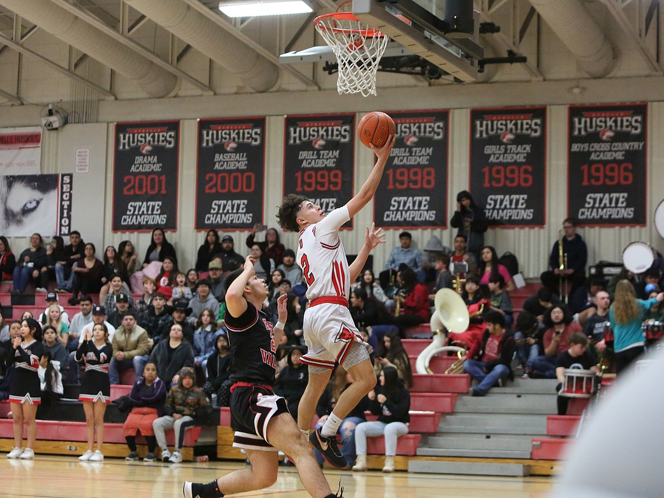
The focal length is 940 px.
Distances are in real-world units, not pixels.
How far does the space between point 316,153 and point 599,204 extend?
5.87m

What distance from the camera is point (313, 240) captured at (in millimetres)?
6905

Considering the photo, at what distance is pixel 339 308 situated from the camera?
6852 mm

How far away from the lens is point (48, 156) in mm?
21783

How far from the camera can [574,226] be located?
1772cm

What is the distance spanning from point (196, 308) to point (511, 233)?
634 centimetres

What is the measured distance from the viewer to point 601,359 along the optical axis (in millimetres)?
12675

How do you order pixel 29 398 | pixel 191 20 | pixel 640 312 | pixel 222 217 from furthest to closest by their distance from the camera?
pixel 222 217 > pixel 191 20 > pixel 29 398 > pixel 640 312

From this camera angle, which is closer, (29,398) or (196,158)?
(29,398)

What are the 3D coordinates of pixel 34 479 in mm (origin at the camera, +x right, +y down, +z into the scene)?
(-3224, 2497, 10212)

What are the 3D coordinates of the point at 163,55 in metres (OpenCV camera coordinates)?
(-3.74, -4.28, 20.89)

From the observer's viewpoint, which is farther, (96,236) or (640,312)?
(96,236)

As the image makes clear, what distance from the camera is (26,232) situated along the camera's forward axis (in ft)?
70.8

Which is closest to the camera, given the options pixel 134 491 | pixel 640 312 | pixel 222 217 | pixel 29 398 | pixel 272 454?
pixel 272 454

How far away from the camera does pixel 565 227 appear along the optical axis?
17.7 m

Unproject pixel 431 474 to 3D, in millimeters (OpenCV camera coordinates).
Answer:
(1248, 2828, 11880)

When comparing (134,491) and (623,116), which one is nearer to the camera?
(134,491)

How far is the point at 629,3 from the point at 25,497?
40.6 ft

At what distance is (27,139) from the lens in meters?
21.9

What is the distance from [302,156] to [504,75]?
14.7 ft

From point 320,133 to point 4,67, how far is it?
8.01m

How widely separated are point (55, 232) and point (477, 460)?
12.5m

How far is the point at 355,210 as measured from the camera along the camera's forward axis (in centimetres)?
674
